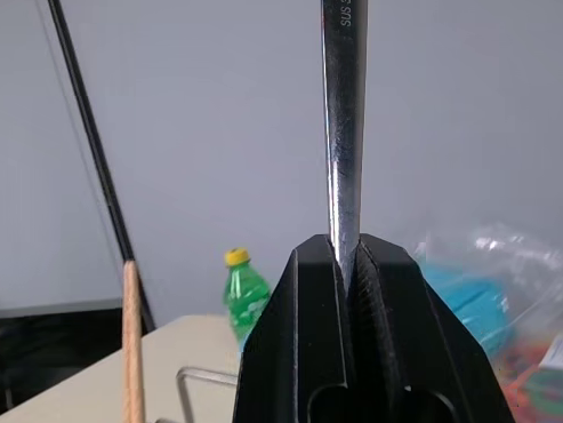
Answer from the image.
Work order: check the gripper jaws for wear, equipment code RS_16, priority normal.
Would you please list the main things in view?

There is a metal utensil in a black gripper, a green bottle with a yellow cap, a wooden stick, a black pole, a bent metal rod, a table and a clear plastic bag with colourful contents.

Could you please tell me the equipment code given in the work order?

The equipment code is RS_16.

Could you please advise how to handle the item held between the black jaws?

Keep a firm, steady grip on it, as its smooth metal surface could slip.

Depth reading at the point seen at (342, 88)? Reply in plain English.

Looks like 9.1 cm.

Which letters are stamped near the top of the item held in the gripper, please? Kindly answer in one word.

SUS

